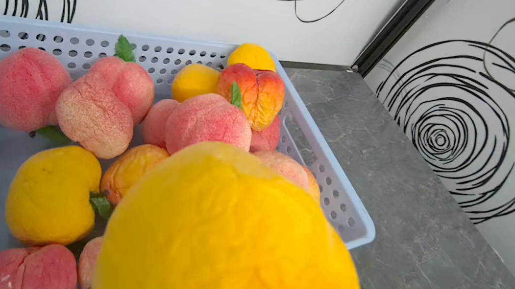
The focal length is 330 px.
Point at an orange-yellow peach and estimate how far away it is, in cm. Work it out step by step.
Location: (261, 84)
Edges: (231, 65), (277, 114)
Span in the image = sqrt((277 - 231)**2 + (114 - 65)**2) = 67 px
Physical span ~ 6.6 cm
Depth = focal length * physical span / span in the image = 330 * 6.6 / 67 = 32.5 cm
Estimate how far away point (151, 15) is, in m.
0.48
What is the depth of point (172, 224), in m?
0.06
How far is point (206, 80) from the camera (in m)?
0.38
